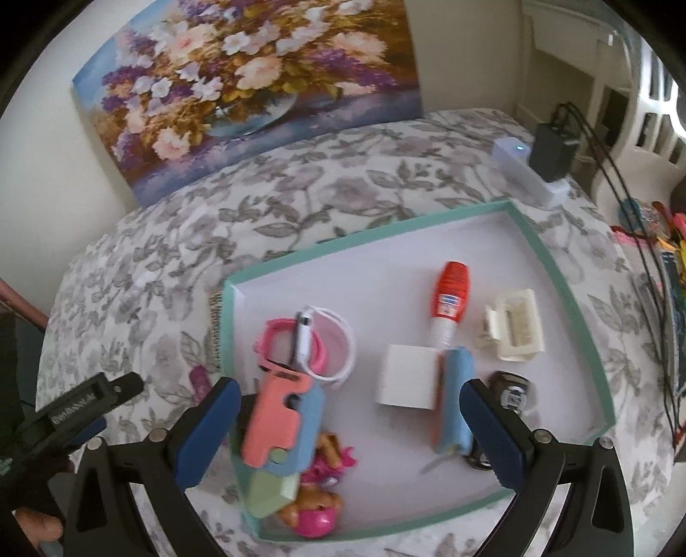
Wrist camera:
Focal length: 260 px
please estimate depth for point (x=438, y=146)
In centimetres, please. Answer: 31.3 centimetres
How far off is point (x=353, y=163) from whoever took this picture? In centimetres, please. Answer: 32.2 centimetres
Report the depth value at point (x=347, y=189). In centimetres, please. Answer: 29.9 centimetres
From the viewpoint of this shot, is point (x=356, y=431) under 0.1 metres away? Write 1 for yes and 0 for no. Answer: 0
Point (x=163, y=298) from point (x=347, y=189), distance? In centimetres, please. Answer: 27.5 centimetres
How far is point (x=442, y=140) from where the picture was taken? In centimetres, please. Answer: 31.9 centimetres
